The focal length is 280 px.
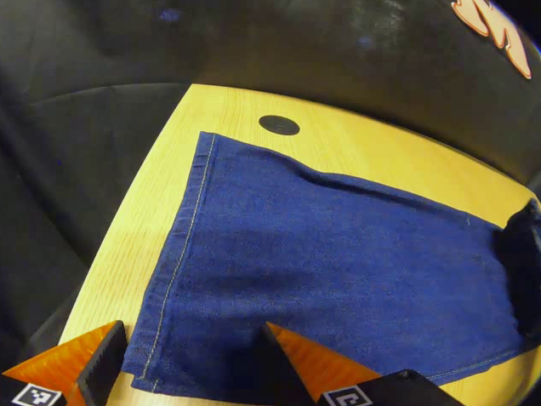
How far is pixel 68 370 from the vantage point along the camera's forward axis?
0.197ft

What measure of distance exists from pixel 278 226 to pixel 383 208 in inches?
4.66

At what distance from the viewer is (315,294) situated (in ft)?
0.56

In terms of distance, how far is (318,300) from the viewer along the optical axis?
0.550ft

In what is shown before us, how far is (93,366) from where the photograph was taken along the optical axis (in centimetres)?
6.9

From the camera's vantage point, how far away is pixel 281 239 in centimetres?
19.7

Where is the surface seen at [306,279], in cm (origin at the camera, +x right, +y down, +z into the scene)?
(2.7, 5.7, 17.8)

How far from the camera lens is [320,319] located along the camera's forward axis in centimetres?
15.7

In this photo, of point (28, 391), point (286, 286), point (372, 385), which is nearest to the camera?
point (28, 391)

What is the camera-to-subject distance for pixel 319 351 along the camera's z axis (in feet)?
0.34

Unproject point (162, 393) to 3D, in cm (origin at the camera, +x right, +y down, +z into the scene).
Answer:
(-4.7, 11.2, 9.9)

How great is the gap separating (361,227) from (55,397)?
0.24 meters

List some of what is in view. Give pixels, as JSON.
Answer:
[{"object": "black cloth wall", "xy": [56, 82]}, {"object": "cuffs", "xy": [175, 288]}]

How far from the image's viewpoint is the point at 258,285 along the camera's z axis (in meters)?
0.17

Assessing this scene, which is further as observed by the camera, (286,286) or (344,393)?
(286,286)

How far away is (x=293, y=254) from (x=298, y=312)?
4.8cm

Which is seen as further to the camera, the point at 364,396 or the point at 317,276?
the point at 317,276

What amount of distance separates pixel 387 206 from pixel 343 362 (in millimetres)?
199
